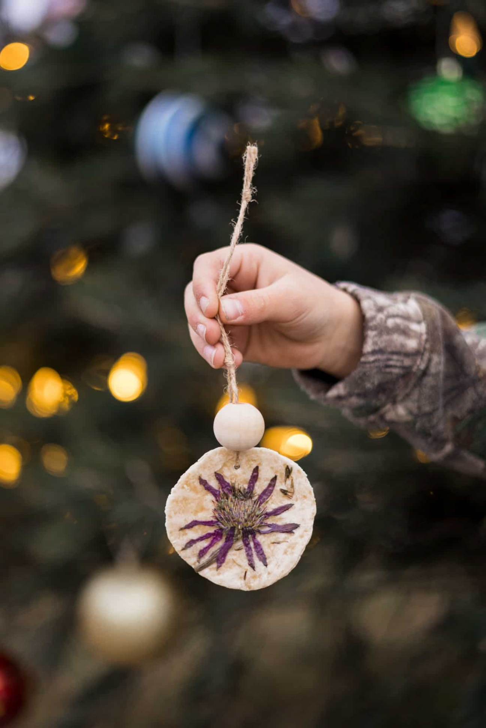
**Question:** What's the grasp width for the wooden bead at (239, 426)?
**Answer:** A gripper closing on the wooden bead at (239, 426) needs an opening of about 2.2 centimetres.

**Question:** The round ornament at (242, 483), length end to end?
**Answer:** Measured along its longest side, the round ornament at (242, 483) is about 19.8 centimetres.

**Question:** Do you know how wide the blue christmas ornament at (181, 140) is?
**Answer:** The blue christmas ornament at (181, 140) is roughly 7.7 centimetres across.

